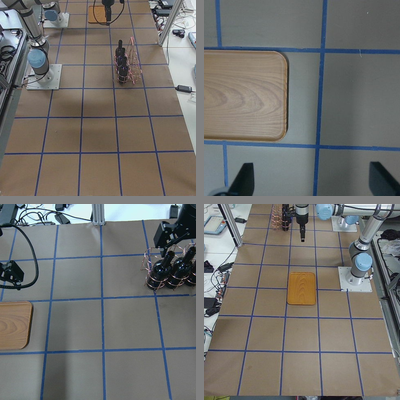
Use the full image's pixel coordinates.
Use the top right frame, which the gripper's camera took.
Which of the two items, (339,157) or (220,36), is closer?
(220,36)

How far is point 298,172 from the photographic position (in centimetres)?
50.4

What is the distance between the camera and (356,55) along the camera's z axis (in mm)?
445

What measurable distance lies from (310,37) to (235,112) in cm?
25.9

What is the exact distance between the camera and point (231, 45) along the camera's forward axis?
1.447 feet

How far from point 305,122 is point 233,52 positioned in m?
0.243

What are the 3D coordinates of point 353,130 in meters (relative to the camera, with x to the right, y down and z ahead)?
(0.128, 0.082, 0.480)

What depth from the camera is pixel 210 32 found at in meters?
0.436

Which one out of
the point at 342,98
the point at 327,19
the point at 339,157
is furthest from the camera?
the point at 339,157

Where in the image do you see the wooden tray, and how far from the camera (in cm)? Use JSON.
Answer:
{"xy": [225, 94], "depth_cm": 46.2}

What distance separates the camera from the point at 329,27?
0.433 meters

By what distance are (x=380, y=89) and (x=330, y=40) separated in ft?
0.545

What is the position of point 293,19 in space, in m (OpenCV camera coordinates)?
(-0.020, -0.180, 0.429)

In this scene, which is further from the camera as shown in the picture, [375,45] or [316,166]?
[316,166]

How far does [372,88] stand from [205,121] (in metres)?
0.425

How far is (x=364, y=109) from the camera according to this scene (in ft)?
1.540

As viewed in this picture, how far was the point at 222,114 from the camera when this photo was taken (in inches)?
18.60

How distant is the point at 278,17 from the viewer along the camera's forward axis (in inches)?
16.89
